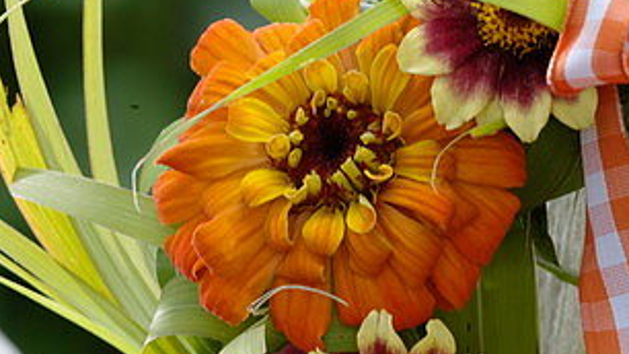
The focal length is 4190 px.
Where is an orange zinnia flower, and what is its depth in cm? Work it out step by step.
Pixel: (329, 184)
Edge pixels: (194, 124), (492, 252)
Span in pixels = √((492 - 194)² + (252 - 124)²) = 324 px
Actual span ≈ 6.1 cm
Distance from the camera = focal length × actual span / span in pixels = 4190 × 6.1 / 324 = 78.9 cm
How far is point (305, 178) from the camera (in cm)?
78.6
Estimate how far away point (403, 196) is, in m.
0.787
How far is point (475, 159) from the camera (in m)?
0.794
